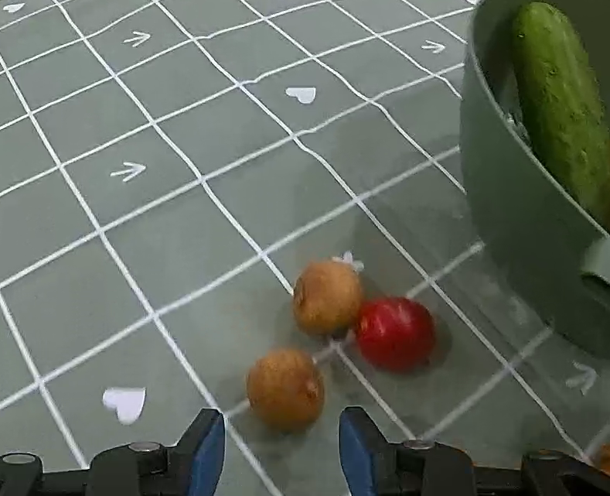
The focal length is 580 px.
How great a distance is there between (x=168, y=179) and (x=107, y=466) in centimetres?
17.2

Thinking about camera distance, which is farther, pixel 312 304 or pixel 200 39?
pixel 200 39

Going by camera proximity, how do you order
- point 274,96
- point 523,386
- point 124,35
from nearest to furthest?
point 523,386 < point 274,96 < point 124,35

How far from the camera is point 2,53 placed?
0.29 meters

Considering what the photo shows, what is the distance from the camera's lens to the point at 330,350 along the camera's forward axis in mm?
207

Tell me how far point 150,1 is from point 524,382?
0.984 feet

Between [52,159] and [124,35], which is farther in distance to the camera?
[124,35]

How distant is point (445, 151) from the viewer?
0.27m

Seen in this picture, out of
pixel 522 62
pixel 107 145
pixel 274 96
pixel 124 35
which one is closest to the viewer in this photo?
pixel 522 62

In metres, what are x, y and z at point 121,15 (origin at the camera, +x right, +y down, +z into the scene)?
(-0.109, -0.142, 0.319)

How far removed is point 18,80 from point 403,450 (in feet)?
0.92

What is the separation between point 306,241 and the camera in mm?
234

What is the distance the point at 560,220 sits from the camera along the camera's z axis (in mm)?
162

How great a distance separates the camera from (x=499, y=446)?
0.19 meters

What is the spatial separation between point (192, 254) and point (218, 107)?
0.288 ft

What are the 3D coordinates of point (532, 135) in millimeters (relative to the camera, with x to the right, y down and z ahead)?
(96, -49, 229)

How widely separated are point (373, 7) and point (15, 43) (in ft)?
0.73

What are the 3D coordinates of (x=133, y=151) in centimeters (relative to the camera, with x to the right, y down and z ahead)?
(-7.8, -4.5, 25.4)

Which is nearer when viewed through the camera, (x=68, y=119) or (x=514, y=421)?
(x=514, y=421)

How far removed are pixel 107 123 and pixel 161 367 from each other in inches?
5.16

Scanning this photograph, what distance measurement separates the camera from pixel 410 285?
8.94 inches

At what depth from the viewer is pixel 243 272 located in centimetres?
22.3

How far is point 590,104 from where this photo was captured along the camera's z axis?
0.21 metres
